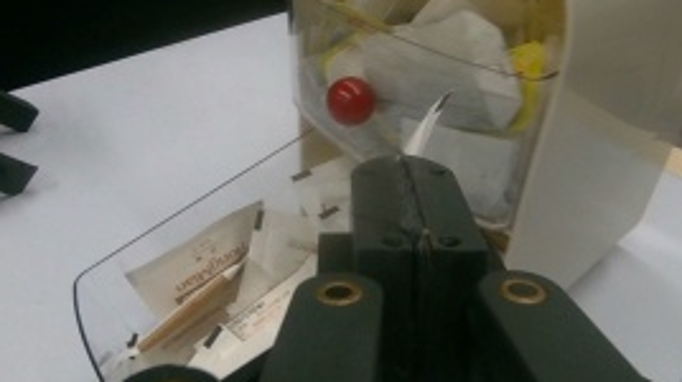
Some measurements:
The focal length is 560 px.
<question>Would the part of the box at [619, 11] be in the half of this photo touching the neighbouring image if the neighbour went on the left?
A. yes
B. no</question>
<answer>B</answer>
<question>Turn this picture through a full turn: is the box at [619, 11] then on the left or right of it?
A. right
B. left</question>
<answer>A</answer>
